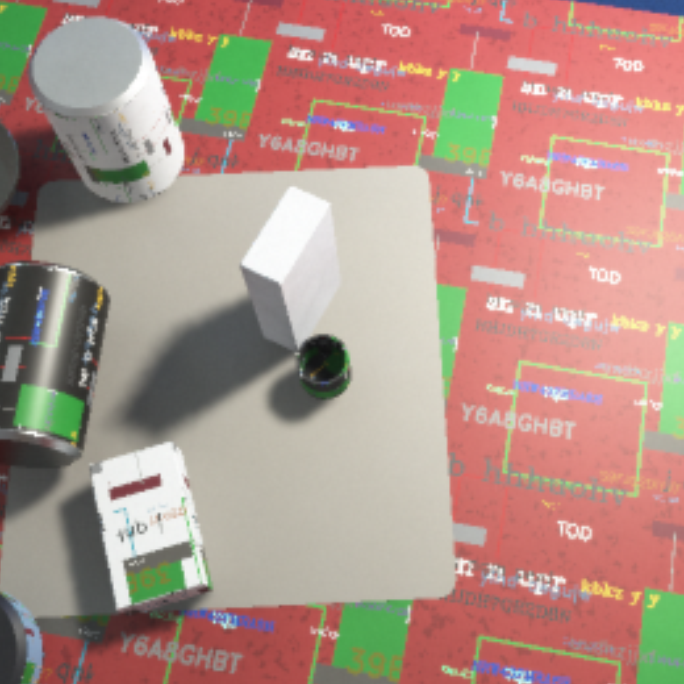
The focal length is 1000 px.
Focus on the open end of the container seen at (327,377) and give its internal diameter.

1.2 inches

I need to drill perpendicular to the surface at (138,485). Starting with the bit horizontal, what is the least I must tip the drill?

90 deg

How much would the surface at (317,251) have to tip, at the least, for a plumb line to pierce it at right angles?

89 deg

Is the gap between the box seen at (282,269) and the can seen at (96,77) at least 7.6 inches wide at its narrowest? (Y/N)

N

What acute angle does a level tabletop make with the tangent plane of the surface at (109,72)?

0 deg

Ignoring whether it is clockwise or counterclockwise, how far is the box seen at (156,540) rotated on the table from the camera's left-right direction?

74 deg

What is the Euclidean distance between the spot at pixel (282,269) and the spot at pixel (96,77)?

6.8 inches

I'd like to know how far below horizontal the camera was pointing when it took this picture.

68 deg

